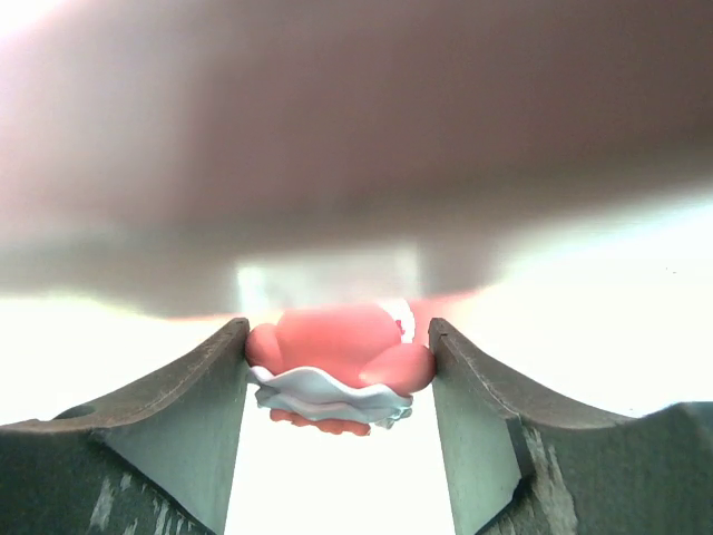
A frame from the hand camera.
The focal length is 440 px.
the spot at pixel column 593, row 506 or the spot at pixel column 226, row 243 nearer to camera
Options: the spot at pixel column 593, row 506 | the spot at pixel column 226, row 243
the spot at pixel column 593, row 506
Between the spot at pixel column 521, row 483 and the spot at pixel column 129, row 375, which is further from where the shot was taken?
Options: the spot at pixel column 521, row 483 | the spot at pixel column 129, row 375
the spot at pixel column 129, row 375
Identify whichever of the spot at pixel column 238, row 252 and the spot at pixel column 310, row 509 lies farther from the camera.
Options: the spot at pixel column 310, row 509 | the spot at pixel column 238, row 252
the spot at pixel column 310, row 509
